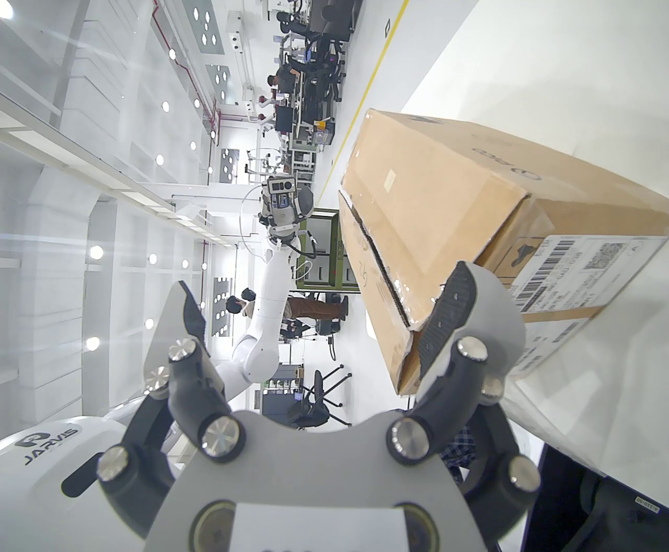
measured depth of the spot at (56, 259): 3.3 m
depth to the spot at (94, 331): 3.8 m
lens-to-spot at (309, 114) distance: 4.0 m
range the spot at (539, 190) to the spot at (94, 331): 5.4 m
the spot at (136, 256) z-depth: 4.6 m
